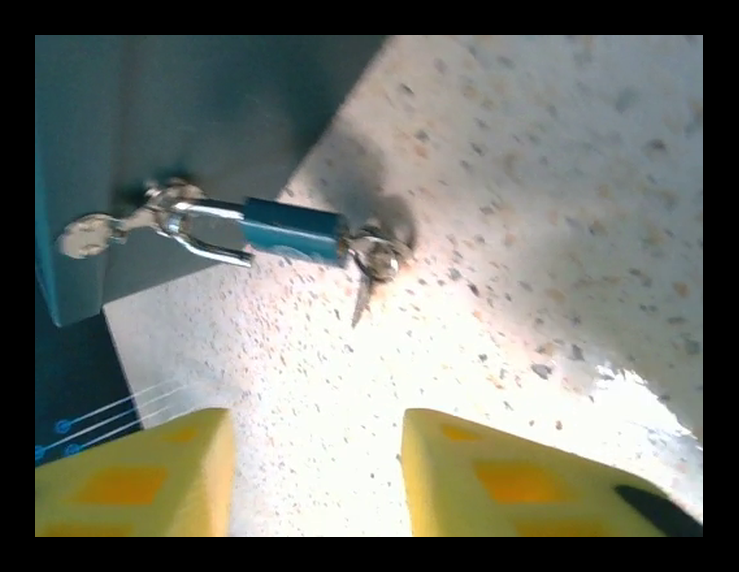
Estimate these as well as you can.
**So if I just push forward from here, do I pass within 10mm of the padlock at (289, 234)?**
no

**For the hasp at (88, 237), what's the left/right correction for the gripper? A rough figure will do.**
55mm left

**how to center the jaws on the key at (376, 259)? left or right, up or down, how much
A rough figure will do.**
15mm right and 12mm up

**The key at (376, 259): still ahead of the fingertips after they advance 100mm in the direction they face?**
no

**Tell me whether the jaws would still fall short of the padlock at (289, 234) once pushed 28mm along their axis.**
yes

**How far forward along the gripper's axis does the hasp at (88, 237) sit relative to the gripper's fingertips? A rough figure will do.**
43mm

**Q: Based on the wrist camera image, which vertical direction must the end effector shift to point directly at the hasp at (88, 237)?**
up

